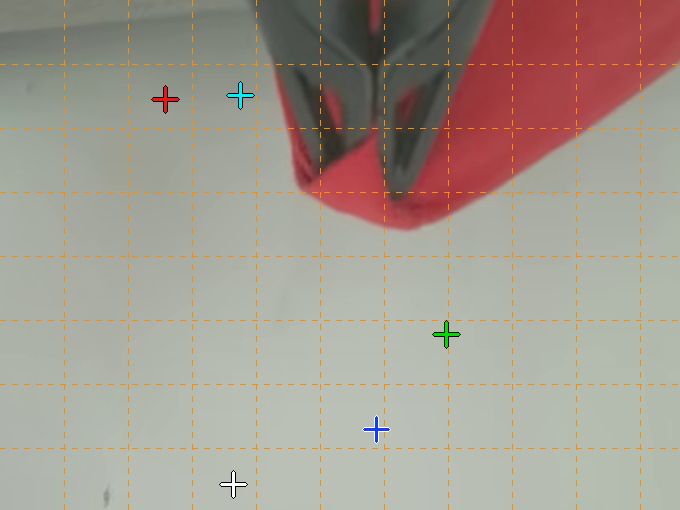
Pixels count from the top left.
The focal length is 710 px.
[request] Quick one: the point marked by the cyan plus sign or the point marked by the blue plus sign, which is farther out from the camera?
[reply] point marked by the cyan plus sign
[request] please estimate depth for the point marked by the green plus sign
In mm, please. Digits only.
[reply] 376
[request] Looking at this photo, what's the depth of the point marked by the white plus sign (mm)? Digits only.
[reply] 349
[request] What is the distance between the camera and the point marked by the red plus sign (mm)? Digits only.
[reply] 505
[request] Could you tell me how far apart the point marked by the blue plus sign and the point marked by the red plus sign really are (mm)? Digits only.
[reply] 285
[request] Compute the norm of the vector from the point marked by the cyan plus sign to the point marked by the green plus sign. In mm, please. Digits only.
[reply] 234
